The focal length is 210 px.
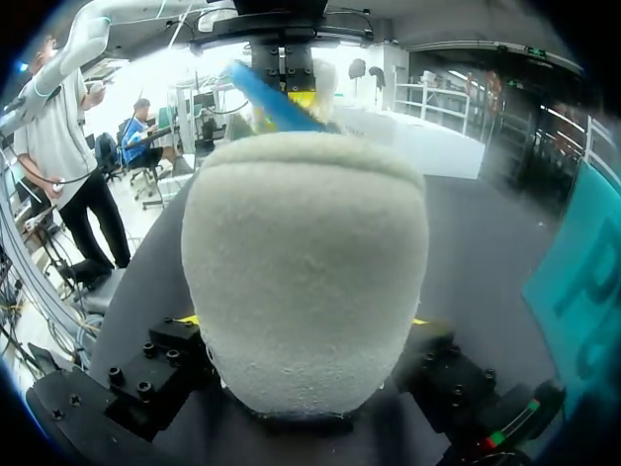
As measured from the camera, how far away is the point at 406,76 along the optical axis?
3.452 m

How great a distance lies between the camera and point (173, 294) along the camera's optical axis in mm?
139

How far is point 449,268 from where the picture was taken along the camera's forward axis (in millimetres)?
167

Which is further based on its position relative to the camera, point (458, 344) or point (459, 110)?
point (459, 110)

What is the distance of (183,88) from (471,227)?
208.1 centimetres

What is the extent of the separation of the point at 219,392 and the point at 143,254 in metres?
0.172

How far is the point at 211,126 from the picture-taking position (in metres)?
3.112

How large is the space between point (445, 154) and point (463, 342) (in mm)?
380

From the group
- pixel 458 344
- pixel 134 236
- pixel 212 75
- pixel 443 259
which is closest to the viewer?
pixel 458 344

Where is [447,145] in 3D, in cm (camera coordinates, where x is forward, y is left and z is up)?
(33.3, -28.1, 17.8)

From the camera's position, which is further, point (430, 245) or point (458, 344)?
point (430, 245)

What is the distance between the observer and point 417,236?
0.153 ft

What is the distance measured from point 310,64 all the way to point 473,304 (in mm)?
235

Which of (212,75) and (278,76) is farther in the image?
(212,75)

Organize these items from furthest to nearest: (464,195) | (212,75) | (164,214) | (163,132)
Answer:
1. (163,132)
2. (212,75)
3. (464,195)
4. (164,214)

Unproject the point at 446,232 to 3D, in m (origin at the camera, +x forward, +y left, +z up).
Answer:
(0.214, -0.164, 0.002)

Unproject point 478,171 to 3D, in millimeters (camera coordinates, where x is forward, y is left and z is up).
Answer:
(385, -425, 155)

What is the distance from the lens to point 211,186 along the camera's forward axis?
4.4cm

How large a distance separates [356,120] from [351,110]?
4.9 centimetres

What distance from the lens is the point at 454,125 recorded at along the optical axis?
2688mm

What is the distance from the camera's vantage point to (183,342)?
59 mm

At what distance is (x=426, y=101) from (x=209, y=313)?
4.468m

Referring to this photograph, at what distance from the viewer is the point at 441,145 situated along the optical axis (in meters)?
0.331
